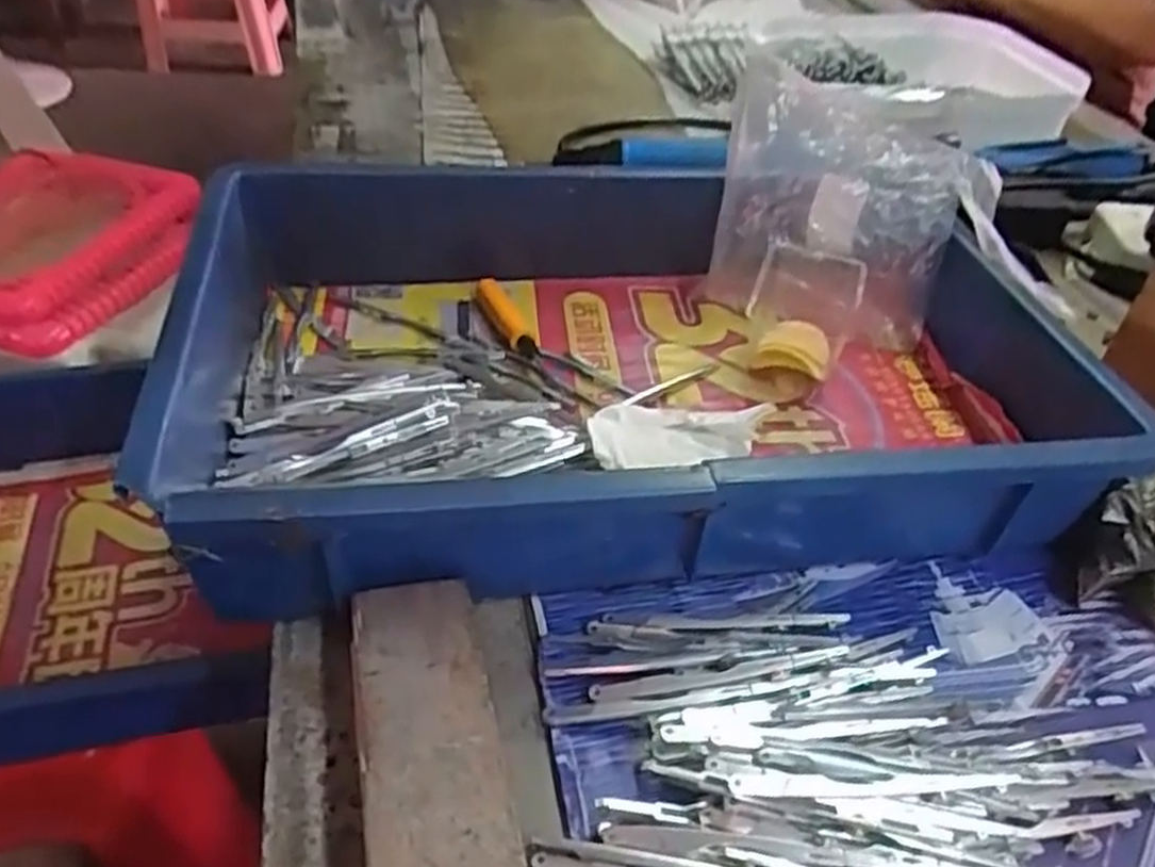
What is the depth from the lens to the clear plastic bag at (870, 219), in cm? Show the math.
Edge pixels: (735, 100), (993, 212)
Real span across the line of sight ≈ 17.1 cm
Span in the image = sqrt((993 - 735)^2 + (212 - 100)^2) = 281 px
Focal length ≈ 850 px
Distance from the camera = focal length * real span / span in the image = 850 * 17.1 / 281 = 51.7 cm
